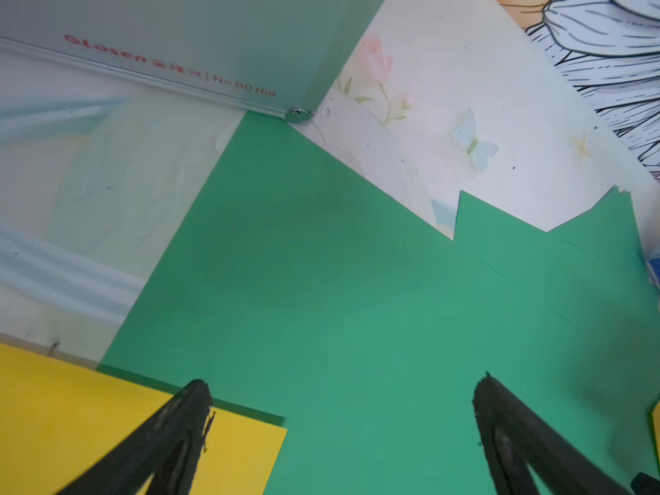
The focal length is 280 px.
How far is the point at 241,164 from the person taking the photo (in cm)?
13.9

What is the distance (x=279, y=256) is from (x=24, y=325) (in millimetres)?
95

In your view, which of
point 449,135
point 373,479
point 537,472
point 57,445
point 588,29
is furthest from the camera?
point 588,29

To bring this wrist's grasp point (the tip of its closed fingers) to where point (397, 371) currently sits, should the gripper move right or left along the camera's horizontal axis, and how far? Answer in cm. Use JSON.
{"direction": "right", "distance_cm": 3.4}

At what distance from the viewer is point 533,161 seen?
0.731 feet

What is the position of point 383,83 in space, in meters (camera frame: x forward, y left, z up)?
(0.173, -0.034, 0.098)

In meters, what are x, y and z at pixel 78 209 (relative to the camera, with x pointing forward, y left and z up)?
(0.116, 0.099, 0.014)

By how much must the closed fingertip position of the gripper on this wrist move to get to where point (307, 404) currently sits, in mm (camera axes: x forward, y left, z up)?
(47, 17, -26)

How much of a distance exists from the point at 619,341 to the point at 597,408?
0.068 m

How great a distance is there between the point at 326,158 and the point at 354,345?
99mm

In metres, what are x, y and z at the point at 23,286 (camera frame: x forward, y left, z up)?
(0.110, 0.112, -0.013)

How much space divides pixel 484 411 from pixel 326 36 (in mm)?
122

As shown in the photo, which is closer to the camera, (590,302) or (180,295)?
(180,295)

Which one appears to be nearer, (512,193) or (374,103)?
(374,103)

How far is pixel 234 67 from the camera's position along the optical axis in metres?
0.109

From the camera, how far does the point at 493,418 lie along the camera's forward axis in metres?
0.081

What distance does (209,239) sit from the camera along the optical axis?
132 millimetres

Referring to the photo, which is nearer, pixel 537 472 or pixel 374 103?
pixel 537 472

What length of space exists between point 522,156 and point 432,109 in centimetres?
9.6

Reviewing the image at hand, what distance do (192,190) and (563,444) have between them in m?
0.154

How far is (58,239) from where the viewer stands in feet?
0.373

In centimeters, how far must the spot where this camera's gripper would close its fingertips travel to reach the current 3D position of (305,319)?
5.4

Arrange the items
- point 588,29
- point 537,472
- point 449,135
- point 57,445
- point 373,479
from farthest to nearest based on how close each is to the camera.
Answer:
point 588,29 → point 449,135 → point 373,479 → point 57,445 → point 537,472

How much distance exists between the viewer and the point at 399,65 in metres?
0.178

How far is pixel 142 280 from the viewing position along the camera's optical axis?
122 millimetres

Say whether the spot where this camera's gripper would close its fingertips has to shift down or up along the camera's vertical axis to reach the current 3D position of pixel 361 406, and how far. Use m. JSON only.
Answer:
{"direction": "down", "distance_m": 0.033}

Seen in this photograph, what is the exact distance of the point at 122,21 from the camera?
91mm
